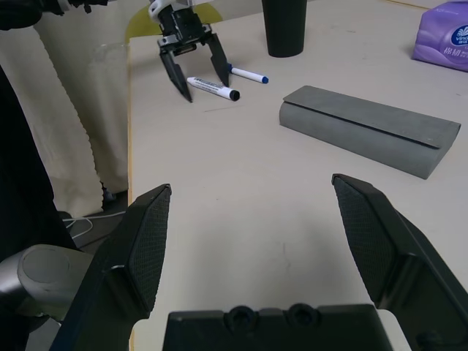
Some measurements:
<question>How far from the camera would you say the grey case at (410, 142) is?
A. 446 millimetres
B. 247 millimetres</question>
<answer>B.</answer>
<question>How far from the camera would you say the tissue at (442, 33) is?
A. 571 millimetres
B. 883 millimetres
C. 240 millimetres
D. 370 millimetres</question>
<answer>D.</answer>
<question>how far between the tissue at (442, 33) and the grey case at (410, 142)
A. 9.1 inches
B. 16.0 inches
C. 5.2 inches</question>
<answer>A.</answer>
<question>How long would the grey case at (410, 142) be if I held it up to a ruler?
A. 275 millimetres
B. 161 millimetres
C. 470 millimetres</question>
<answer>B.</answer>
